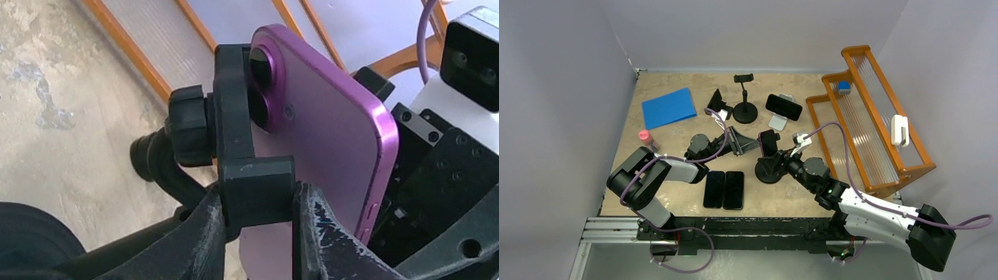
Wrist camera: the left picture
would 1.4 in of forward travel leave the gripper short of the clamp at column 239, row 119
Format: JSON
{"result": false}
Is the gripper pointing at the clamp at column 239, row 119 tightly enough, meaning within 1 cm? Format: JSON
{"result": false}
